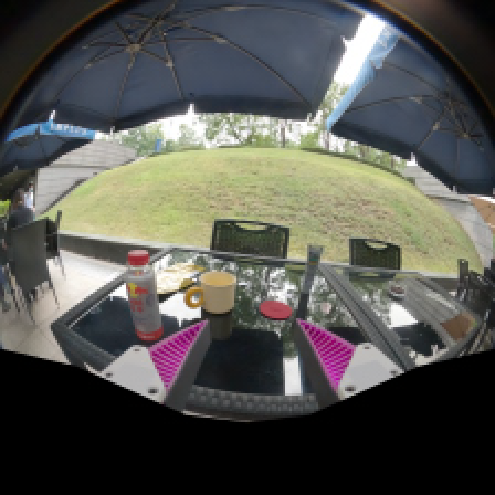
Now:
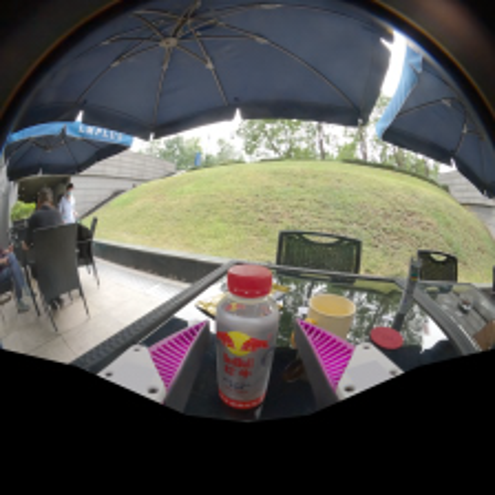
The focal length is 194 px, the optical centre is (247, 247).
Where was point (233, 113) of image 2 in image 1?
[186, 108]
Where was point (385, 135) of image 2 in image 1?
[334, 129]
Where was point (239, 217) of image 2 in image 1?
[192, 204]
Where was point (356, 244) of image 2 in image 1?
[286, 231]
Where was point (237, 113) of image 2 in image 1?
[190, 108]
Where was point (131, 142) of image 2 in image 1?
[93, 136]
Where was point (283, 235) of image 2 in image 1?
[217, 223]
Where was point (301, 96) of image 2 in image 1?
[253, 91]
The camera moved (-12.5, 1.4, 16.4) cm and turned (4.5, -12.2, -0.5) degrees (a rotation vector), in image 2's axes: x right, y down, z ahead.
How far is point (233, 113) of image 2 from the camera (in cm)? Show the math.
Match in image 1: (186, 108)
Lens distortion: too large to triangulate
Depth by eye ≈ 165.3 cm
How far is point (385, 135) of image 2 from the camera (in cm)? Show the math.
Match in image 1: (334, 129)
Lens distortion: too large to triangulate
Depth by eye ≈ 129.7 cm
